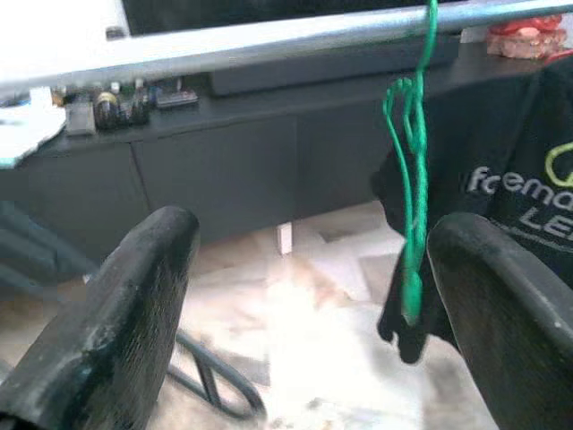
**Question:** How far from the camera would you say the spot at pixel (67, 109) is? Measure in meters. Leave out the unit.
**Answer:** 0.766

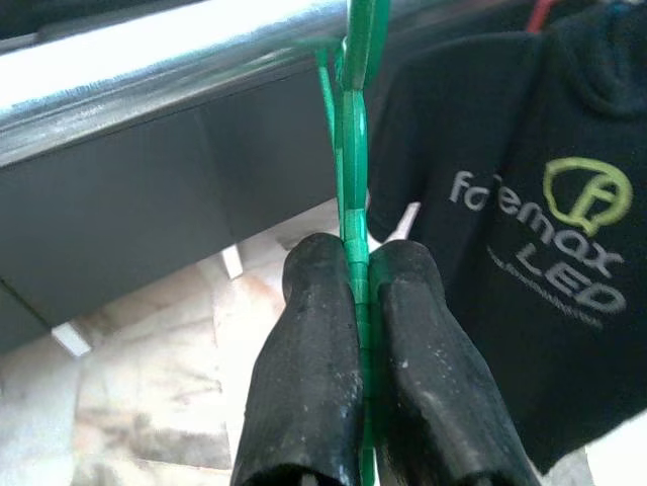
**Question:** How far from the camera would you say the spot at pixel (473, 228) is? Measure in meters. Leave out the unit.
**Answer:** 0.436

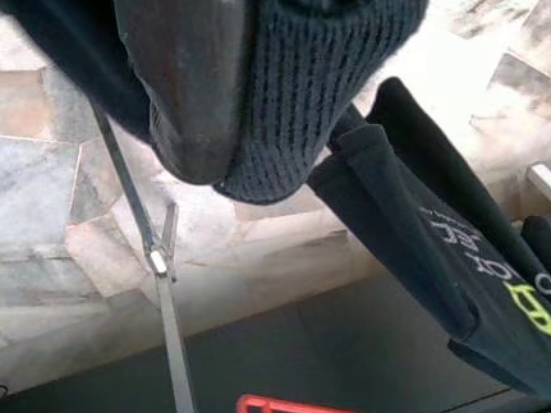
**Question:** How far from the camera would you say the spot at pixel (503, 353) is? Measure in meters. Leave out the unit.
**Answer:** 0.451

